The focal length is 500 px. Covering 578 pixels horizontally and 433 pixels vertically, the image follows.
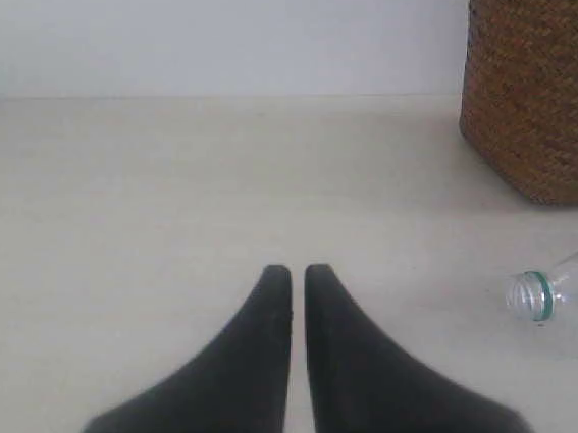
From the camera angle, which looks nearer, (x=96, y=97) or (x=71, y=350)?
(x=71, y=350)

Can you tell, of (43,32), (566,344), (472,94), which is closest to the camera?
(566,344)

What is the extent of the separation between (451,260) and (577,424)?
14.2 centimetres

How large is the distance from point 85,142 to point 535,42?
0.470m

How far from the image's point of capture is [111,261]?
1.346 ft

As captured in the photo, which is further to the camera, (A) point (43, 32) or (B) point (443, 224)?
(A) point (43, 32)

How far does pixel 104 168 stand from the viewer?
528 mm

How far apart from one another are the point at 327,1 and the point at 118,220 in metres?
0.356

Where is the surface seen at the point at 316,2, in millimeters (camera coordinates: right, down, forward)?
(33, -259, 593)

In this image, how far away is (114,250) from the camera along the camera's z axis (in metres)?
0.422

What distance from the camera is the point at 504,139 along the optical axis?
18.02 inches

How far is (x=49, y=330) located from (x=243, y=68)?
41.8 centimetres

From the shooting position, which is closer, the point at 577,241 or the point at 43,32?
the point at 577,241

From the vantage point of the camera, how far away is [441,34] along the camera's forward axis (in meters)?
0.602

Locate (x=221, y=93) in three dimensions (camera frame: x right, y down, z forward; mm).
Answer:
(-92, -169, 680)

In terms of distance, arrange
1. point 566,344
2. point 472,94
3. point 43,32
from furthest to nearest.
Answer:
point 43,32
point 472,94
point 566,344

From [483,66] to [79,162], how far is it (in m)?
0.418

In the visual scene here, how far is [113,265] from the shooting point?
407 millimetres

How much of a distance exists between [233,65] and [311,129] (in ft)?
0.497

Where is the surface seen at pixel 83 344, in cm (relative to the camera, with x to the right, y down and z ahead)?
(-13.6, 8.5, 34.5)

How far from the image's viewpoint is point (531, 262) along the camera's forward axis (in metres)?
0.397

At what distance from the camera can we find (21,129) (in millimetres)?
605

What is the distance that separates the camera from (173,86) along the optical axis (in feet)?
2.232
